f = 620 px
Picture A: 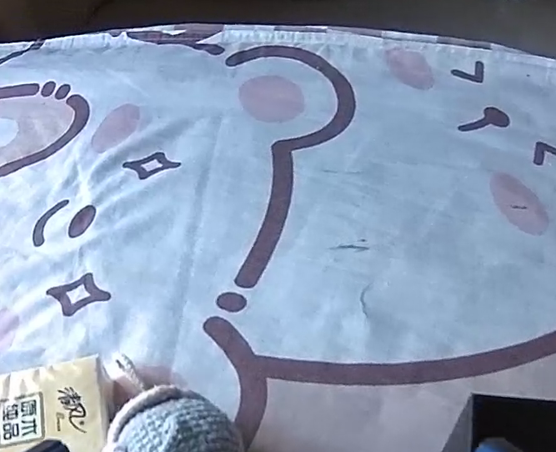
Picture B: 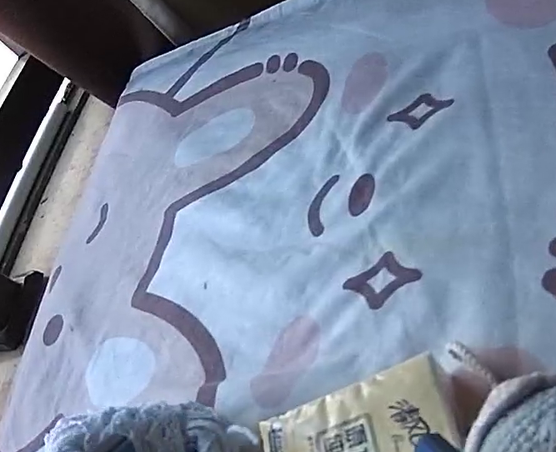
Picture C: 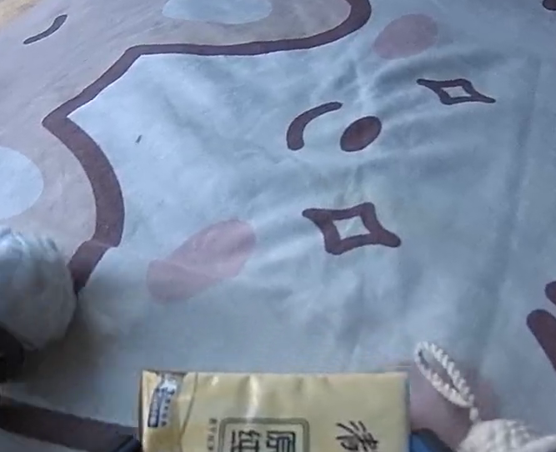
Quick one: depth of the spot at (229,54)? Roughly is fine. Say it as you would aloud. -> thirty-one centimetres
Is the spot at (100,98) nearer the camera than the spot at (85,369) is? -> no
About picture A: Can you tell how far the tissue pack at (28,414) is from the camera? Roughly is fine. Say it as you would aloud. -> twenty-four centimetres
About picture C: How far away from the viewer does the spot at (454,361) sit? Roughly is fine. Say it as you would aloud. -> nineteen centimetres
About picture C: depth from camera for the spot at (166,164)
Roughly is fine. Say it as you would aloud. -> twenty-six centimetres
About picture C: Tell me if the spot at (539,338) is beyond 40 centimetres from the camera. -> no
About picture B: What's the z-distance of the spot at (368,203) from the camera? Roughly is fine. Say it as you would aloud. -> thirty centimetres
